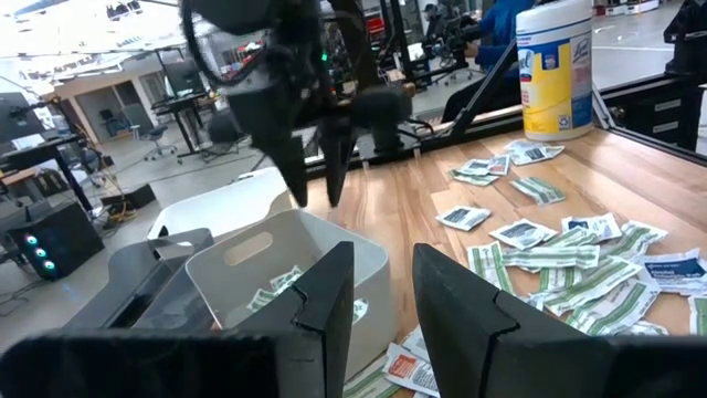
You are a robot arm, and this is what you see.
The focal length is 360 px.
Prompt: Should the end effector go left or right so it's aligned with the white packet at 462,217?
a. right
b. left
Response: a

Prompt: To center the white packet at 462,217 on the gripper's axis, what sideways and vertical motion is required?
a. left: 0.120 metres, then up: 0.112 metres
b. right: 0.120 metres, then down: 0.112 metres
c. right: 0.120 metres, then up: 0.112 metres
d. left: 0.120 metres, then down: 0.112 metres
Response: b

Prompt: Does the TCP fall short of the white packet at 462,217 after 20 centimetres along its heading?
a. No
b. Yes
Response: b

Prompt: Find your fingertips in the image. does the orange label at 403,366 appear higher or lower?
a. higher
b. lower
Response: b

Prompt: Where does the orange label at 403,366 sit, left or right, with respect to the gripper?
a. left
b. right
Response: b

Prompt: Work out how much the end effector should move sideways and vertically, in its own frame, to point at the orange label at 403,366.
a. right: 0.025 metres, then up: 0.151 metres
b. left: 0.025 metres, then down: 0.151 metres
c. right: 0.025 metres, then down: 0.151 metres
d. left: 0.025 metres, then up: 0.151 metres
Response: c

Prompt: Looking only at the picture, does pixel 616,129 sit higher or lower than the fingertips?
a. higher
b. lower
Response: a

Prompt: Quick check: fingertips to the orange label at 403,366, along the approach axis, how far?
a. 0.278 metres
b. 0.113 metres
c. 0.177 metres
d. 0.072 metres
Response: b

